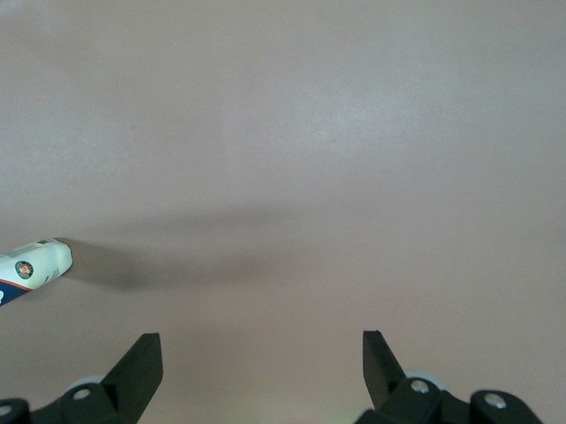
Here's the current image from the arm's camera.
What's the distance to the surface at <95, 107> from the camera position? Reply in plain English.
The surface at <95, 107> sits about 58.9 cm away.
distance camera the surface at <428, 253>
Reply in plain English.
Its depth is about 61.1 cm.
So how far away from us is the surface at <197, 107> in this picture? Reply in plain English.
The surface at <197, 107> sits about 58.4 cm away.
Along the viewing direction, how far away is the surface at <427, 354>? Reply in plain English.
About 64.2 cm from the camera.
